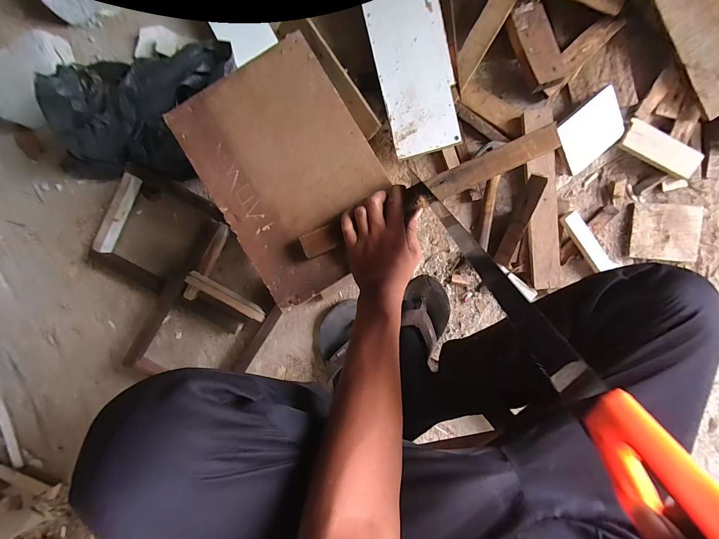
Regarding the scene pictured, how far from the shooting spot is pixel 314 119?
42.6cm

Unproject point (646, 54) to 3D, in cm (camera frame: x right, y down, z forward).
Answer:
(55.0, -41.2, 59.5)

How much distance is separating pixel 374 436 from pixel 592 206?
68.9cm

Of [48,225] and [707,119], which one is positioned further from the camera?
[48,225]

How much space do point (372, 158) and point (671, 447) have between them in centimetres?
38.9

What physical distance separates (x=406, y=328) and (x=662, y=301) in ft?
1.215

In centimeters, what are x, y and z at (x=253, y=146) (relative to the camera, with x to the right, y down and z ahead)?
(-14.7, -17.1, 43.1)

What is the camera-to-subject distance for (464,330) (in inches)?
26.77

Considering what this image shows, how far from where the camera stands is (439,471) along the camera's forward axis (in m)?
0.334

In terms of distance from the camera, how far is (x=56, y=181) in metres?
0.664

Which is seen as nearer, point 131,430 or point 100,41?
point 131,430

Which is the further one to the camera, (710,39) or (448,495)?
(710,39)

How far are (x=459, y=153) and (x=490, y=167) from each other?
243 millimetres

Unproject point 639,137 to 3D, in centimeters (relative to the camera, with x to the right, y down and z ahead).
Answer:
(54.7, -25.9, 60.8)

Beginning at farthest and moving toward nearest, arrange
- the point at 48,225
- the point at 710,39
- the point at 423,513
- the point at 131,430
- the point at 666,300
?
the point at 48,225 → the point at 710,39 → the point at 666,300 → the point at 423,513 → the point at 131,430

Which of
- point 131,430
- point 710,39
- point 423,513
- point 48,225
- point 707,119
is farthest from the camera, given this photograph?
point 48,225

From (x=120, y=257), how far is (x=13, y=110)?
34.6 cm

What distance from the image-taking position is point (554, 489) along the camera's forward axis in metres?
0.324

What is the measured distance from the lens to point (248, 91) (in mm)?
430

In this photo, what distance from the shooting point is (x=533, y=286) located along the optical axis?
0.647m

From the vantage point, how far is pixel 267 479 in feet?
0.835

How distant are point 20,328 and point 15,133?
418mm

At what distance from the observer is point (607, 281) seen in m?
0.414
